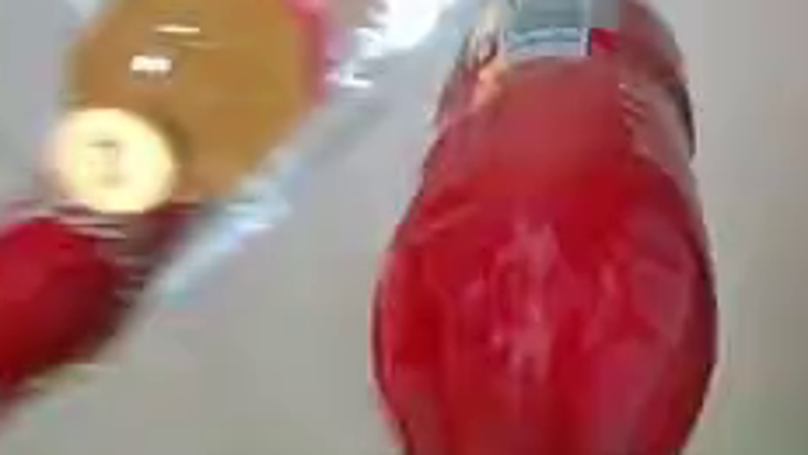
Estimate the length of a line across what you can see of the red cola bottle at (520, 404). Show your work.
Actual size ≈ 3.8 cm
Opposite edges: (390, 404), (701, 404)
Apparent size = 701 - 390 = 311 px
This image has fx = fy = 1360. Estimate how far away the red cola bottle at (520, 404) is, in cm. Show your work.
Depth = focal length · actual size / apparent size = 1360 · 3.8 / 311 = 16.6 cm
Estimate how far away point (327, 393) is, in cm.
70.1
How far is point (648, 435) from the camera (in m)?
0.155
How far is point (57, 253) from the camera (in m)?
0.376
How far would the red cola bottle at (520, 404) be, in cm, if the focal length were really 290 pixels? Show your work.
Depth = focal length · actual size / apparent size = 290 · 3.8 / 311 = 3.5 cm
